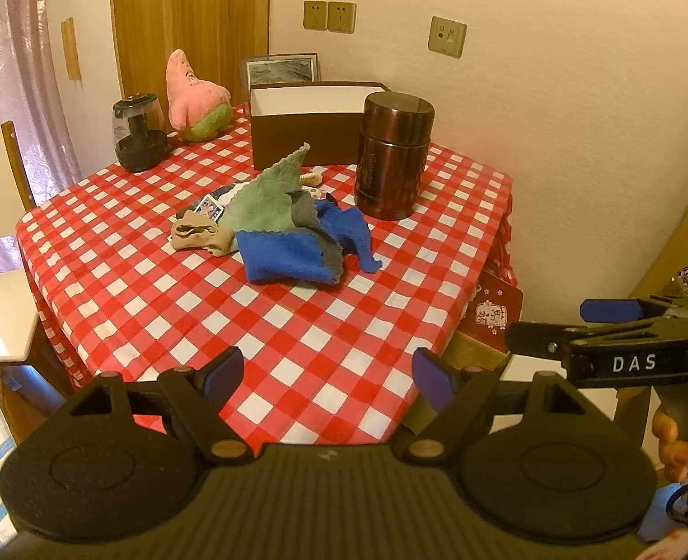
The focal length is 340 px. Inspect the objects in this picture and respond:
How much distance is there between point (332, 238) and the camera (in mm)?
431

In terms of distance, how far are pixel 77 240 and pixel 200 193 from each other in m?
0.25

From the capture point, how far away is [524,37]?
522 millimetres

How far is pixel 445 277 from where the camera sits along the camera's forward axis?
18.49 inches

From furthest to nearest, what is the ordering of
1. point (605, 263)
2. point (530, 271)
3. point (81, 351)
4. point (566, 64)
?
point (530, 271) > point (605, 263) > point (566, 64) > point (81, 351)

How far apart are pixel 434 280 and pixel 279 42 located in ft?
2.91

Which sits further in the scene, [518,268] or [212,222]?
[518,268]

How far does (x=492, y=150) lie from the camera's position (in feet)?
2.44

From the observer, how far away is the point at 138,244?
0.46 meters

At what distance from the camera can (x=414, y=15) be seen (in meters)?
0.62

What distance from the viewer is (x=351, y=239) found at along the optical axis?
1.552 feet

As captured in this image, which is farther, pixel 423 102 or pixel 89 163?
pixel 89 163

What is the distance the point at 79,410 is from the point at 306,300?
13.98 inches

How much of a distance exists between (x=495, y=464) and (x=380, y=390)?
292 mm

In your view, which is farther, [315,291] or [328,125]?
[328,125]

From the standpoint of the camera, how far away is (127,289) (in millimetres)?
396

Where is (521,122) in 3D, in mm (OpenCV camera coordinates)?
(423, -367, 657)

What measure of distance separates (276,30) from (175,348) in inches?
38.29

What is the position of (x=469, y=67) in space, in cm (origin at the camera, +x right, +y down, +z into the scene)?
(30.0, -49.4, 64.3)

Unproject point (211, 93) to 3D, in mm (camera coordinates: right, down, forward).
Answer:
(-303, -430, 656)

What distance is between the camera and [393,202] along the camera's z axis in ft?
1.75

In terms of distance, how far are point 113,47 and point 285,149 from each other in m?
0.50

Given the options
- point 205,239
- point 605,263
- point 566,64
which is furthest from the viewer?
point 605,263
